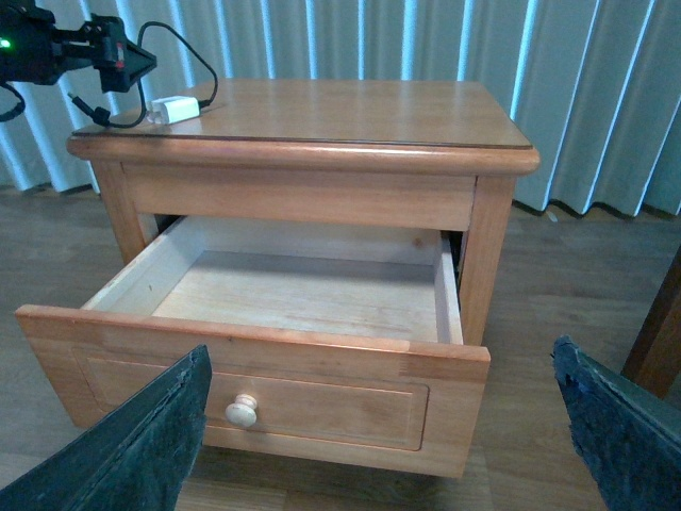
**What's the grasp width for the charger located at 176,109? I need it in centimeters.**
~2.9 cm

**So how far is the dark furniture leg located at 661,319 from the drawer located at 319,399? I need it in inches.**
~19.9 in

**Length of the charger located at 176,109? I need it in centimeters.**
~5.7 cm

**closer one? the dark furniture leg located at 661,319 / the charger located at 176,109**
the charger

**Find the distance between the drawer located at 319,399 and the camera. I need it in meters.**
~0.331 m

